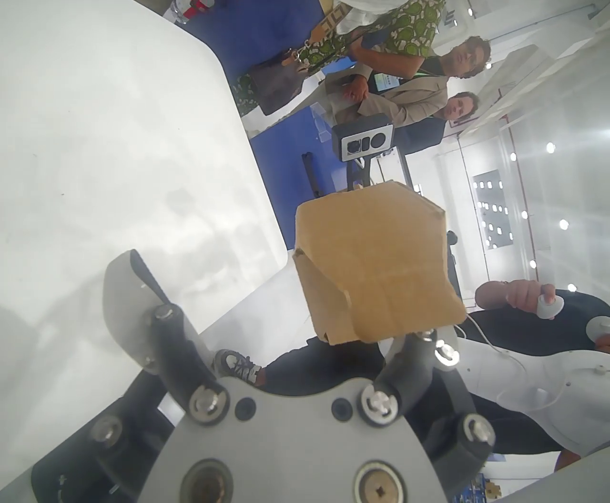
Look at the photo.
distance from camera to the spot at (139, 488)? 53 millimetres
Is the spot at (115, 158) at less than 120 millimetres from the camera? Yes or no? no
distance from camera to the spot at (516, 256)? 5283 millimetres
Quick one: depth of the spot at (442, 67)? 1181 millimetres
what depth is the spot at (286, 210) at 744 millimetres
